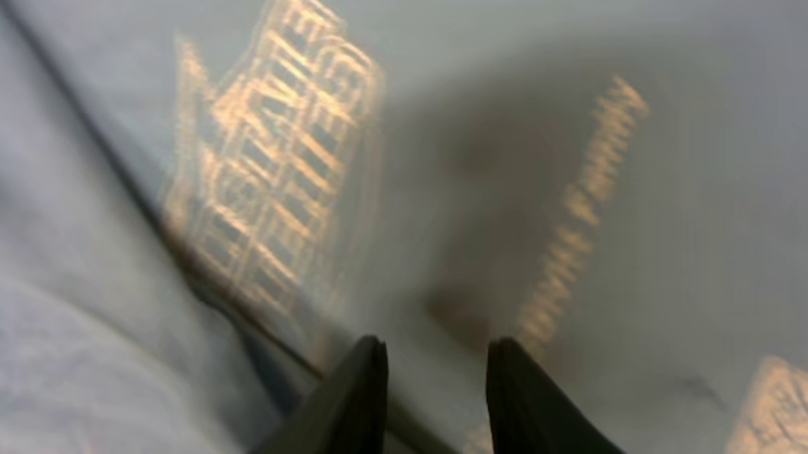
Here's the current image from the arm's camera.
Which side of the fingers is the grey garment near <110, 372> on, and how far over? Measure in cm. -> Probably 8.6 cm to the left.
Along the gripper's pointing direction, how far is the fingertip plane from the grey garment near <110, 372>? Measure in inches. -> Roughly 0.8 in ahead of the tips.
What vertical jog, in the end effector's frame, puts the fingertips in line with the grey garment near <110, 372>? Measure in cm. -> It's 2.6 cm down in the gripper's frame.
